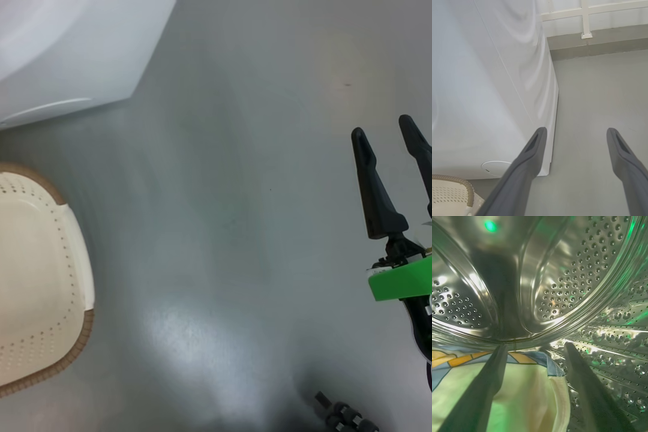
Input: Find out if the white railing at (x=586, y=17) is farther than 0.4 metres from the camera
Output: yes
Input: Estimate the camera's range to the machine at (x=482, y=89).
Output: 0.24 metres
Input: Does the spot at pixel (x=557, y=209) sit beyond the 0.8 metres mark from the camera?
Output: no
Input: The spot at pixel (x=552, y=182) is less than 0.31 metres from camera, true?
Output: no
